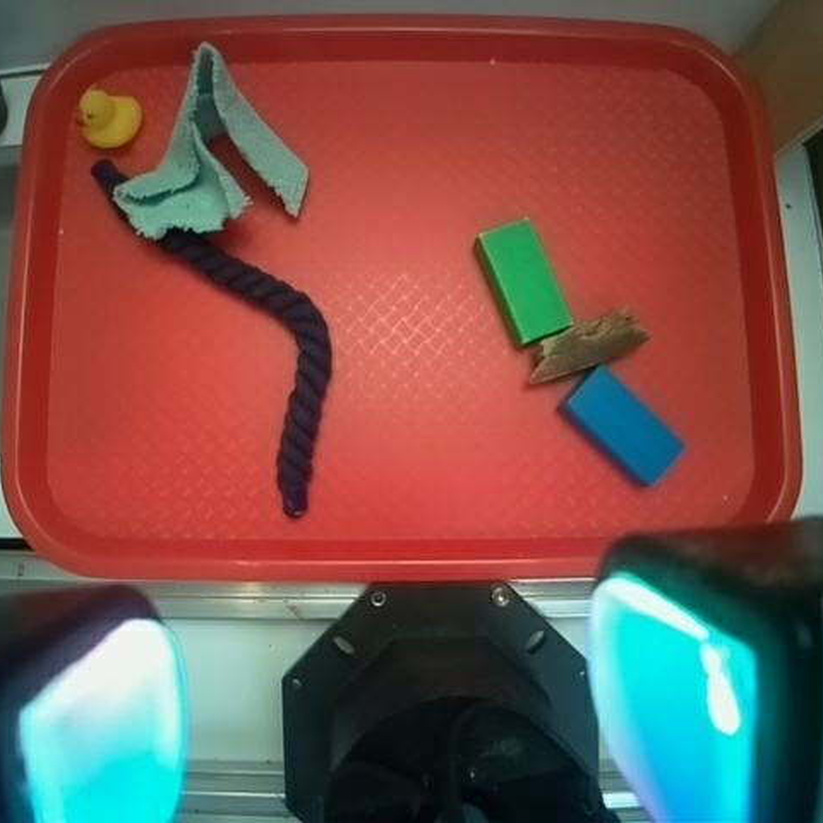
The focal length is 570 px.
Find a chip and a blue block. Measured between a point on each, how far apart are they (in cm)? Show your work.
Chip: pixel (585, 347), depth ≈ 28.4 cm
Blue block: pixel (621, 426), depth ≈ 28.3 cm
Offset across the image ≈ 4.4 cm
Depth offset = 28.4 - 28.3 = 0.1 cm
Straight-line distance = sqrt(offset across the image^2 + depth offset^2) = sqrt(4.4^2 + 0.1^2) = 4.4 cm
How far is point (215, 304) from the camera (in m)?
0.298
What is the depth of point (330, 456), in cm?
29.4
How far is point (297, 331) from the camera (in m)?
0.288
